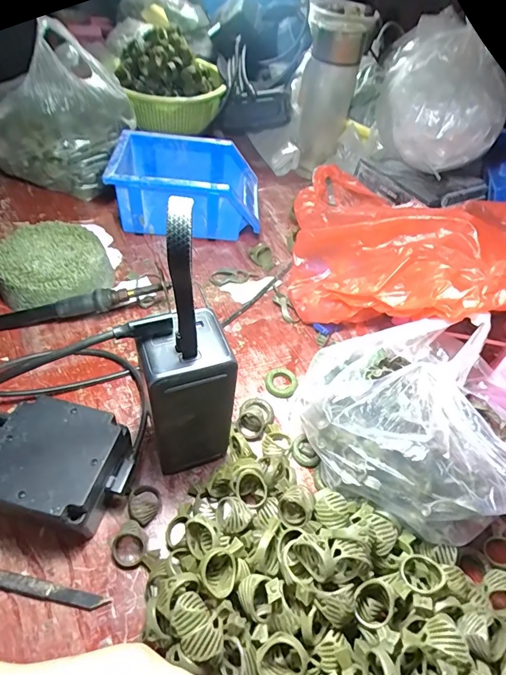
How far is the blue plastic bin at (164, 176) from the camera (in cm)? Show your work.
Opposite edges: (101, 179), (257, 190)
Actual span ≈ 20.4 cm
Span in the image = sqrt((257 - 101)^2 + (190 - 179)^2) = 156 px
Focal length ≈ 400 px
Distance = focal length * actual span / span in the image = 400 * 20.4 / 156 = 52.3 cm
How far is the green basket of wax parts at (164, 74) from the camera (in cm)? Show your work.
Opposite edges: (118, 80), (223, 80)
Actual span ≈ 17.4 cm
Span in the image = 223 - 118 = 105 px
Distance = focal length * actual span / span in the image = 400 * 17.4 / 105 = 66.3 cm
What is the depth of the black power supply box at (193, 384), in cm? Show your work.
Opposite edges: (173, 313), (204, 464)
Actual span ≈ 11.1 cm
Span in the image = sqrt((204 - 173)^2 + (464 - 313)^2) = 154 px
Distance = focal length * actual span / span in the image = 400 * 11.1 / 154 = 28.8 cm
